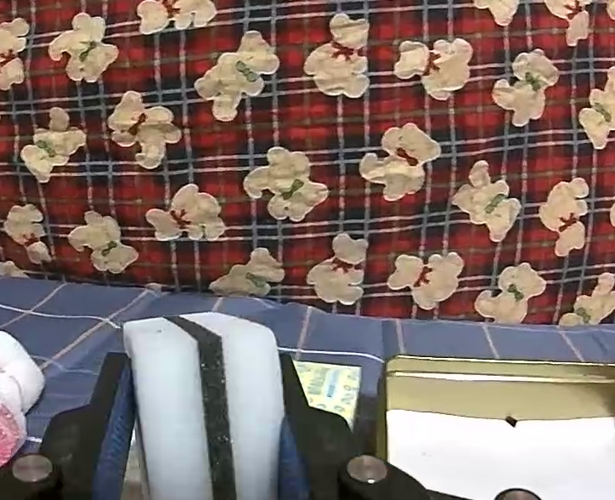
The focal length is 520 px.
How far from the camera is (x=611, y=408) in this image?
31.0cm

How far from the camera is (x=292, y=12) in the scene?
1.429ft

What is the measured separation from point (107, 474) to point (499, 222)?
0.482m

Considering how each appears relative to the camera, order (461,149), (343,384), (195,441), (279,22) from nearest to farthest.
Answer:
(195,441) < (343,384) < (279,22) < (461,149)

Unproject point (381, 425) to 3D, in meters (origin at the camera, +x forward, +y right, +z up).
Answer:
(0.247, 0.039, -0.086)

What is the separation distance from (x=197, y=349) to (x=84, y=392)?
282 millimetres

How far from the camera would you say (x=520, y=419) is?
31.8 cm

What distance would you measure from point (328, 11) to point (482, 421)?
1.164 ft

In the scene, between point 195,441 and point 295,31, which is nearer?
point 195,441

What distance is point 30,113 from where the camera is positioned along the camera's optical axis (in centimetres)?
46.9

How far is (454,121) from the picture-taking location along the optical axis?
18.37 inches

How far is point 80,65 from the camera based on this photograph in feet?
1.470

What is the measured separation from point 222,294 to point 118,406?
0.438m

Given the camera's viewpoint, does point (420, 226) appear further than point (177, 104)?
Yes

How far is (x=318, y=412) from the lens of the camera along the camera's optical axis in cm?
9.8

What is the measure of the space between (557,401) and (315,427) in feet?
0.944

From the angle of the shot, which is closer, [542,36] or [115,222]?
[542,36]

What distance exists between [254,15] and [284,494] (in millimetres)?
434

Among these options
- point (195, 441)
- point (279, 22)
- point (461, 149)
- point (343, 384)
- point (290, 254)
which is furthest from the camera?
point (290, 254)

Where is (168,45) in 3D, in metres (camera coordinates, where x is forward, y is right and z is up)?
(0.445, -0.123, 0.190)

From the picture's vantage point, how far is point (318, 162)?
1.576 ft

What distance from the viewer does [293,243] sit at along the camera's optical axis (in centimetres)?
50.7

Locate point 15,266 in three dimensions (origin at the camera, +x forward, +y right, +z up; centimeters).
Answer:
(54.5, -34.0, -2.2)
